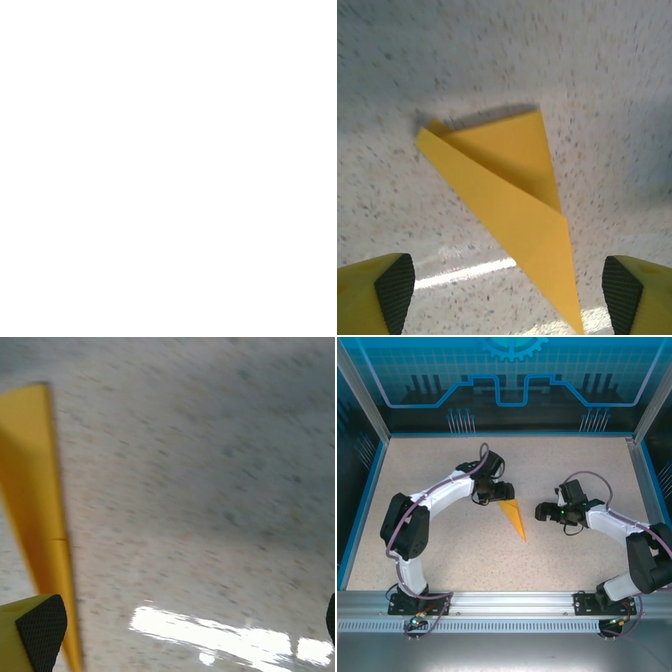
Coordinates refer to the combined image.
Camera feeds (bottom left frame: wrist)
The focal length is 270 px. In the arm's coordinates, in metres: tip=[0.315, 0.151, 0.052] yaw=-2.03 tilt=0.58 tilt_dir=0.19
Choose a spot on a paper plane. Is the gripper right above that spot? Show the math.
Paper plane: at (35, 497)
Going straight down, the gripper lands at: (229, 576)
Error right in the image ≈ -0.131 m
Error up in the image ≈ 0.042 m
Image right, in the arm's axes = (cos(yaw), sin(yaw)) = (cos(-2.03), sin(-2.03)) = (-0.443, -0.896)
Image up, in the arm's axes = (-sin(yaw), cos(yaw)) = (0.896, -0.443)
Move = error right × image right + error up × image up = -0.131 × (-0.443, -0.896) + 0.042 × (0.896, -0.443) = (0.096, 0.099) m
Target = tip + move = (0.315, 0.151) + (0.096, 0.099) = (0.411, 0.250) m
Length of the move = √(0.096² + 0.099²) = 0.138 m
Lined up (within 0.02 m)? 0.138 ≥ 0.02, so no
